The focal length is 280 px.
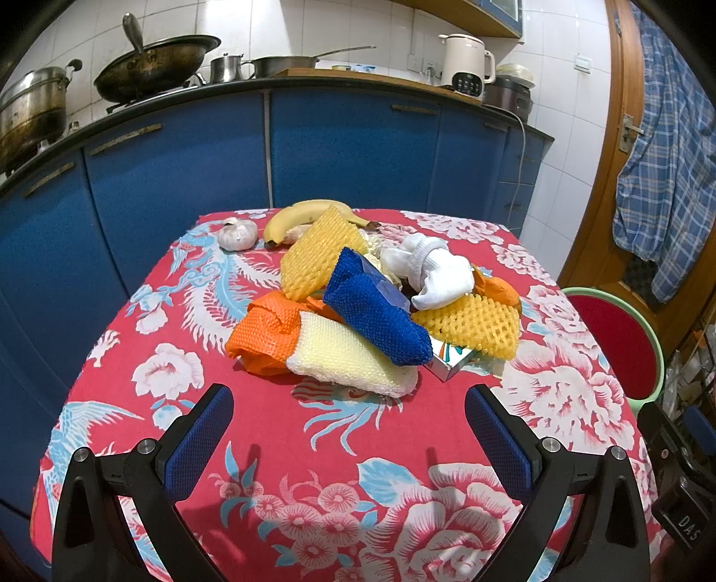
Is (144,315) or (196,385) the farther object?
(144,315)

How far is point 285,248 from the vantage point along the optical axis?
0.344 metres

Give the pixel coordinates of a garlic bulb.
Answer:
[238, 233]

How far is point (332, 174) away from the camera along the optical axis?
0.586m

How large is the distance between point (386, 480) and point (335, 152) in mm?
613

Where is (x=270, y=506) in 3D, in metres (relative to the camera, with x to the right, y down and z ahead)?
(-0.047, 0.116, 0.124)

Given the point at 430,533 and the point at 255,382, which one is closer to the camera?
the point at 430,533

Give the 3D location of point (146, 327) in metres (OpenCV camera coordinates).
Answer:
(-0.209, 0.021, 0.224)

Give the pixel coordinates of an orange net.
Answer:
(264,332)

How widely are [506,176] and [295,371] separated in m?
1.124

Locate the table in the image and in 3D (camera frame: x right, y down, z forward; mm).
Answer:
(314, 493), at (-22, 109, 133)

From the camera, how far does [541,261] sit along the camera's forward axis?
1.178m

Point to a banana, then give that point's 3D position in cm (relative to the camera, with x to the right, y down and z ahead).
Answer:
[309,213], at (-6.0, -13.1, 37.6)

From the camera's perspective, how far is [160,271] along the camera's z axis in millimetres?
302

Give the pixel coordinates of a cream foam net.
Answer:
(349,358)

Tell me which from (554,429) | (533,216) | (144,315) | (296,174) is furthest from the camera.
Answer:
(533,216)

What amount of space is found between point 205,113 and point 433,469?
1.982 ft

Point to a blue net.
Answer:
[375, 313]

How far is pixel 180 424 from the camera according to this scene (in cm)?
7.4

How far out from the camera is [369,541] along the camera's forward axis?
11.1cm

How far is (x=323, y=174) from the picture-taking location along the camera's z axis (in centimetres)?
57.5

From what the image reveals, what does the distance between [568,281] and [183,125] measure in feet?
5.074

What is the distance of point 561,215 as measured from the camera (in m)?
0.992
